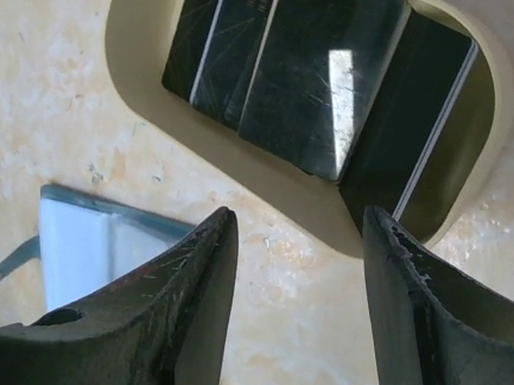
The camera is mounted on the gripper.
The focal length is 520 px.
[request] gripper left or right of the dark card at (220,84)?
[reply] right
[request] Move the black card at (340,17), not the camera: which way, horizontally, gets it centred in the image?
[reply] left
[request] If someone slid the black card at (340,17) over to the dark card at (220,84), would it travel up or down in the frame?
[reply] down
